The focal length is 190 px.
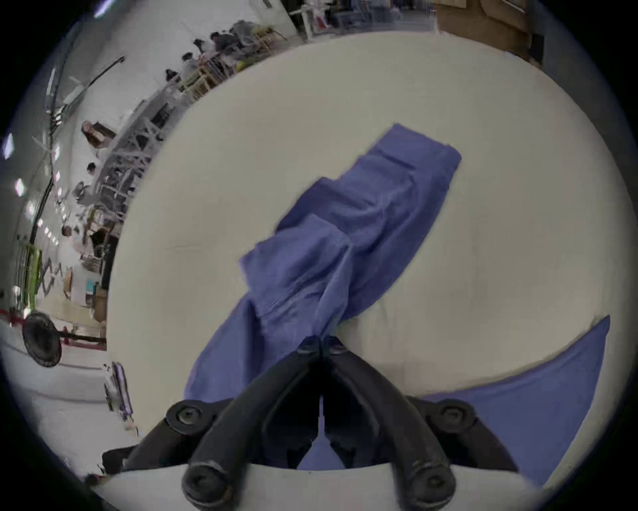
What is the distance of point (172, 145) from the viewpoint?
52.1cm
